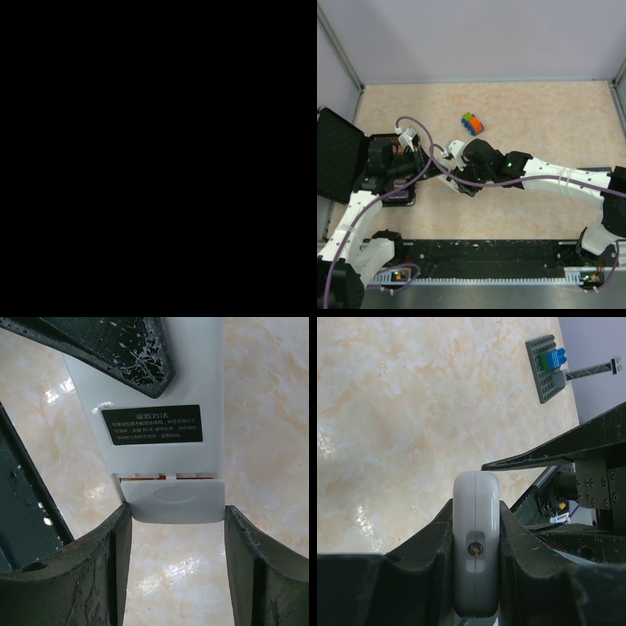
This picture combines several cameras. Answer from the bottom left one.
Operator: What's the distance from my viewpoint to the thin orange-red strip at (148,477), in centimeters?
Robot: 13.0
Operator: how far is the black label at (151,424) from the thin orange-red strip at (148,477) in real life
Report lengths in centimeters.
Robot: 3.0
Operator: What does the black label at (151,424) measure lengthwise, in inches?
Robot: 1.4
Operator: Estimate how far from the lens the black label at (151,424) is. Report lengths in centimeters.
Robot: 10.9
